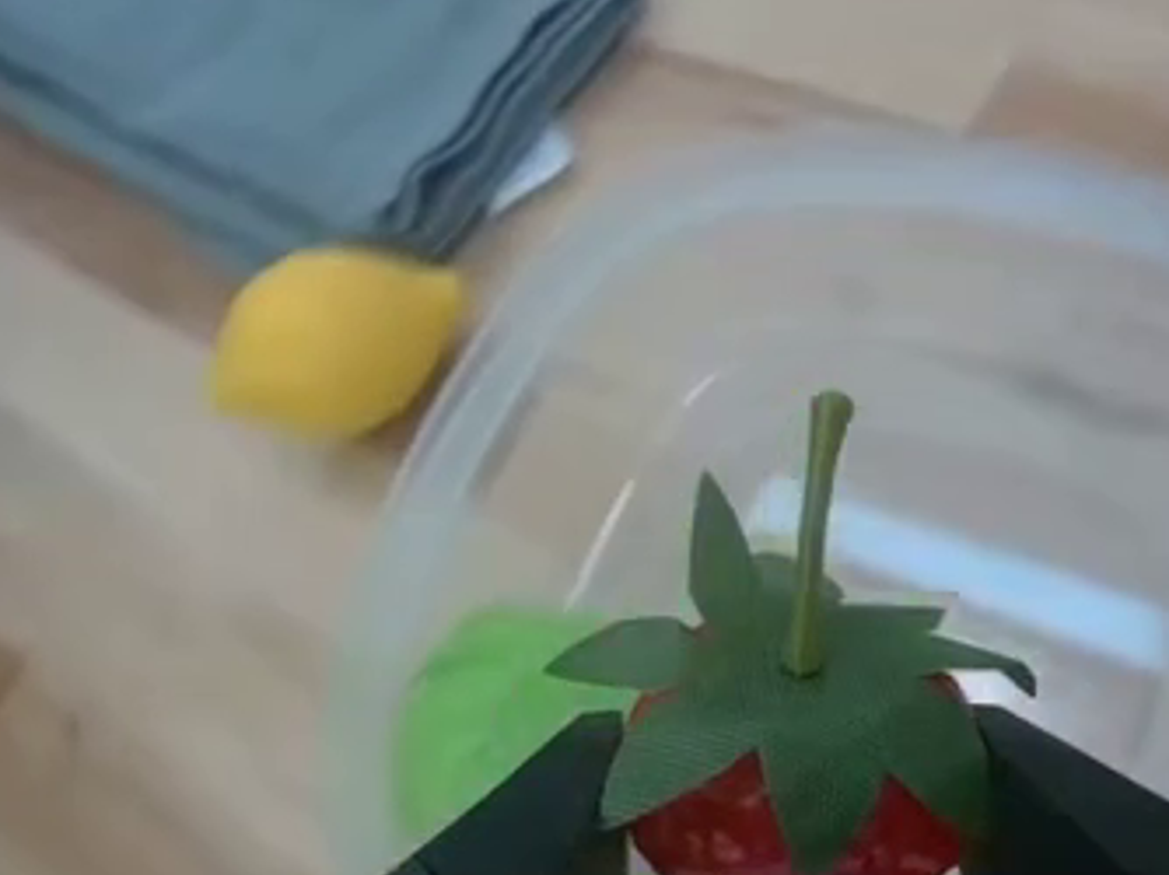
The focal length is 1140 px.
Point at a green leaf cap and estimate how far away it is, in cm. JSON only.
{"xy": [792, 684], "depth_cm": 9.8}
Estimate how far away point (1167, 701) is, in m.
0.205
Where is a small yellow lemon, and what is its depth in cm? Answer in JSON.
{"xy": [341, 323], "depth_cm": 25.2}
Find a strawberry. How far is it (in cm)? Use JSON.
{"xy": [792, 792], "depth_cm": 9.1}
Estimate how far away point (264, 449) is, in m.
0.293
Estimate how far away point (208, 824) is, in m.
0.257
